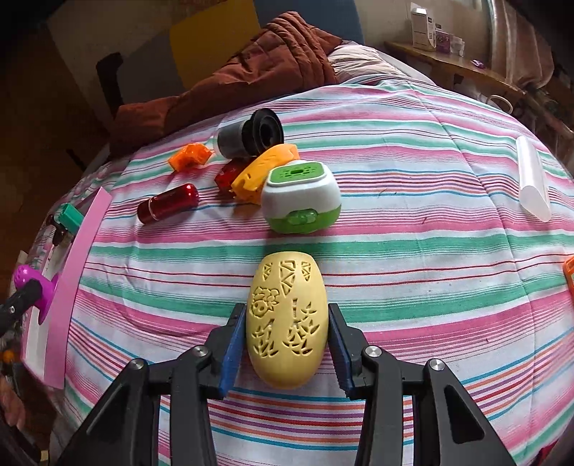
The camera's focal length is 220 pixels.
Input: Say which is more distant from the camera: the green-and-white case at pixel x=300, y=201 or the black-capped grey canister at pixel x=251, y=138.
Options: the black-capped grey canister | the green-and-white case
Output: the black-capped grey canister
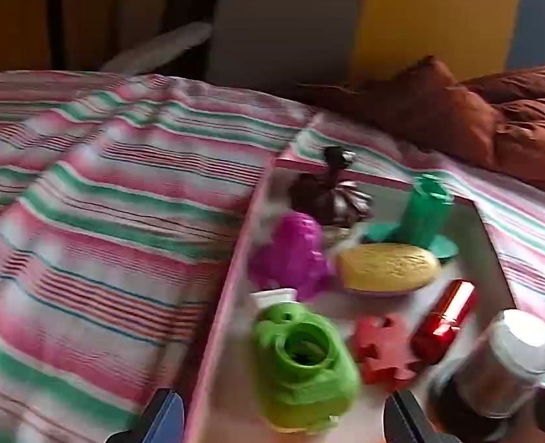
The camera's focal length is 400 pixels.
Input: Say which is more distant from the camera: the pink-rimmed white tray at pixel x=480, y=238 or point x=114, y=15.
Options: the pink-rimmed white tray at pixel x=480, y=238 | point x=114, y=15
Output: point x=114, y=15
